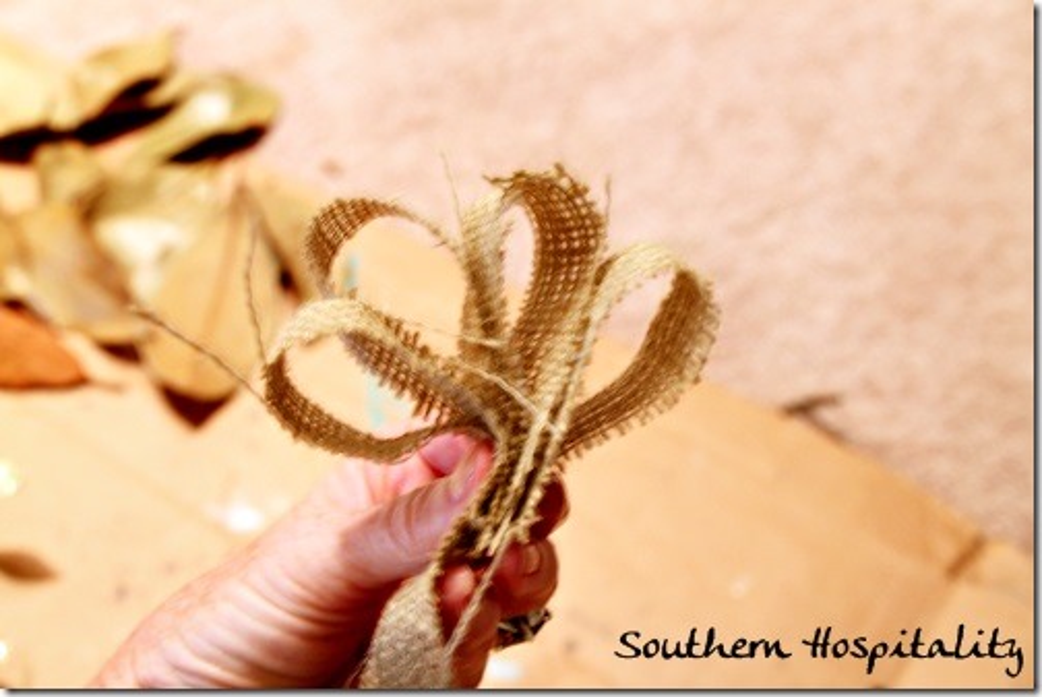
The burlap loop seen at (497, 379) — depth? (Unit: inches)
21.8
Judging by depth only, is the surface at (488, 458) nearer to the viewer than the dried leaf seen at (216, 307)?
Yes.
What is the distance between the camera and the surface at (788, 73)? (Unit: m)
1.179
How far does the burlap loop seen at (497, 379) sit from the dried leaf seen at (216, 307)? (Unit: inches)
17.7
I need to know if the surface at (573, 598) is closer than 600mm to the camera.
No.
